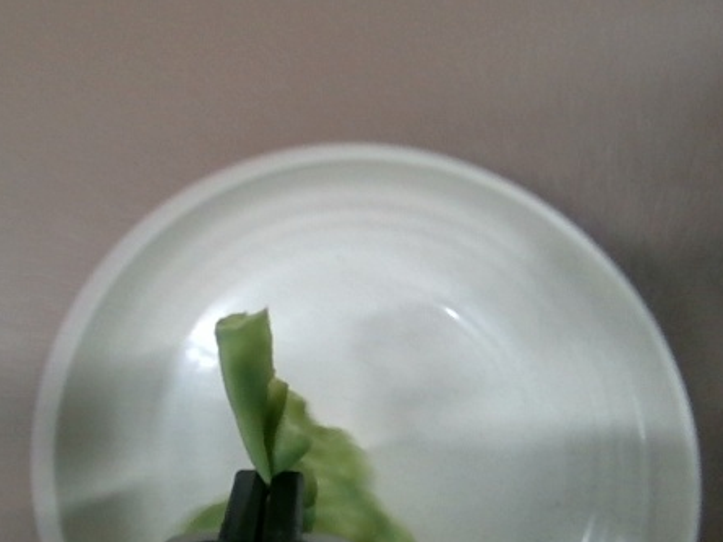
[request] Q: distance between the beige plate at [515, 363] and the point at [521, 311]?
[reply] roughly 17 mm
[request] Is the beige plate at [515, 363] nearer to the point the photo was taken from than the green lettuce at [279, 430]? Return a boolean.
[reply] false
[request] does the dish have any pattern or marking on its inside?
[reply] it has faint curved rings that follow the shape of its rim.
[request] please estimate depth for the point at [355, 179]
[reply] 201 mm from the camera.
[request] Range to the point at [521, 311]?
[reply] The camera is 205 mm from the point at [521, 311].
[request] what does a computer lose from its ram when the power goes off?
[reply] whatever was stored in it
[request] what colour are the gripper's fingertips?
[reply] the fingertips are black.
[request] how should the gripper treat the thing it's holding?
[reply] squeeze it only lightly, since a soft leaf like that can tear or bruise easily.
